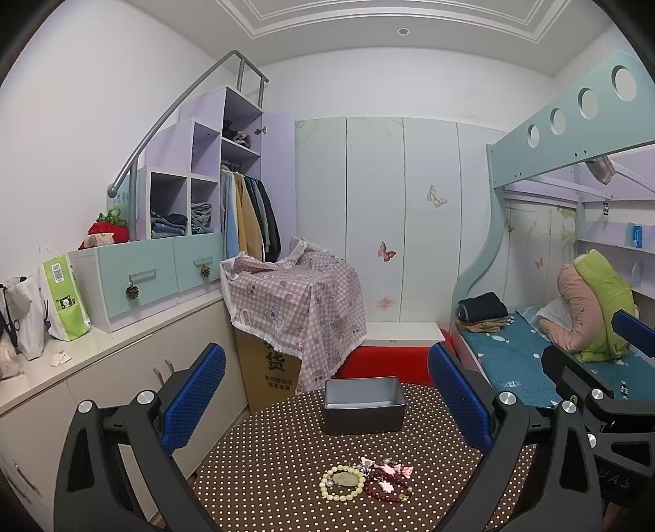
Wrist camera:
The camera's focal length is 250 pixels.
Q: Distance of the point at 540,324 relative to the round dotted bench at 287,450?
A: 1.68m
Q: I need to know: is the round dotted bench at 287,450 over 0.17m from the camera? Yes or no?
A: yes
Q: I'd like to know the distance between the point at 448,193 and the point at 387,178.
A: 0.43m
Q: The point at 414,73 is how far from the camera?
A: 1.42m
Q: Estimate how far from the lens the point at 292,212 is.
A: 1.73m
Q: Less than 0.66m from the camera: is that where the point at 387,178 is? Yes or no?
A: no
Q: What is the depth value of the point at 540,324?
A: 1.20m
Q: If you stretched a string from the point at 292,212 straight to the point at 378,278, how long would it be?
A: 0.76m
